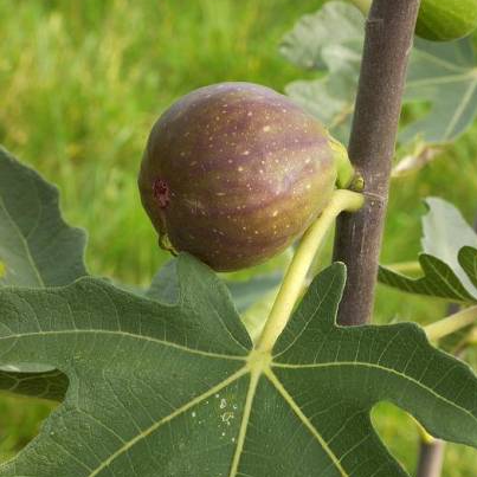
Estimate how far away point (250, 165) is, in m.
0.480
